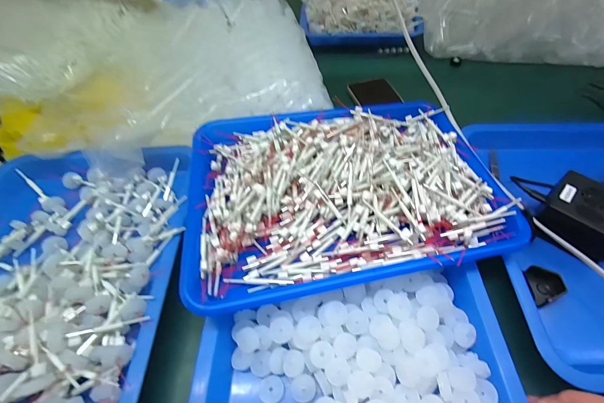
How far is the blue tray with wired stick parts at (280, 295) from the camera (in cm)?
34.6
